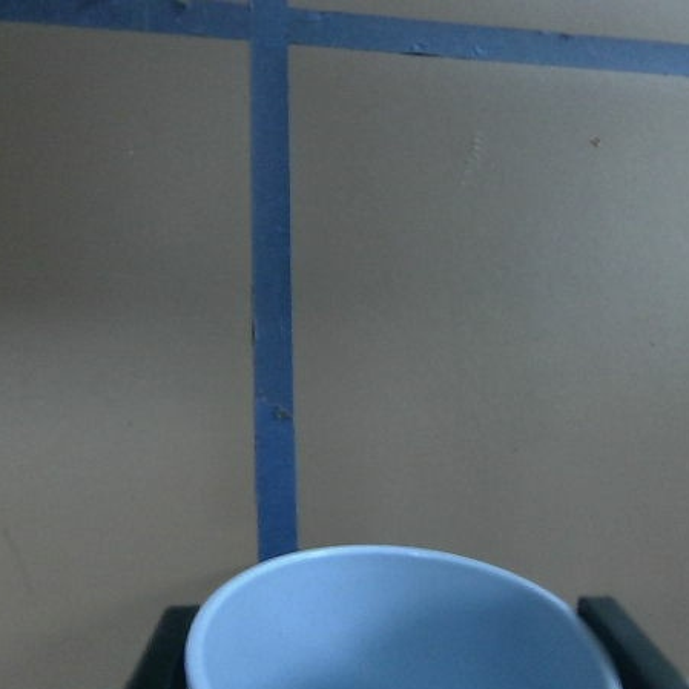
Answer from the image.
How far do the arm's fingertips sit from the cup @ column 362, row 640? 0.7 cm
